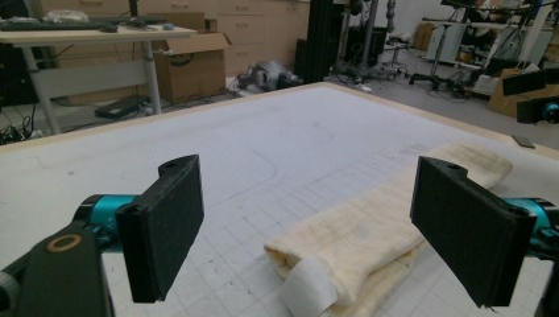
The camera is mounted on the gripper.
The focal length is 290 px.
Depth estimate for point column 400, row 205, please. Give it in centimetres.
25.7
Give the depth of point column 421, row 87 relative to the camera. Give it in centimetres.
335.5
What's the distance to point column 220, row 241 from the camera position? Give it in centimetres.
23.3
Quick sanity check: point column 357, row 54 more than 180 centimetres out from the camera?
Yes
